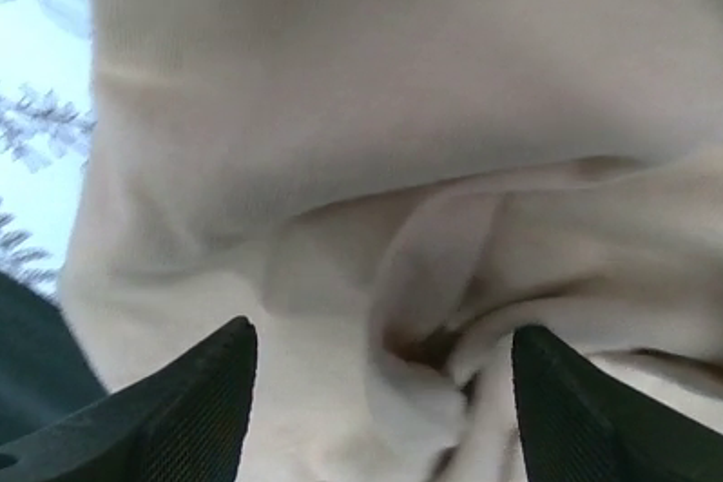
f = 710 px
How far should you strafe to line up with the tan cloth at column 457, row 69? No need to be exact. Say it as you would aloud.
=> Right by one centimetre
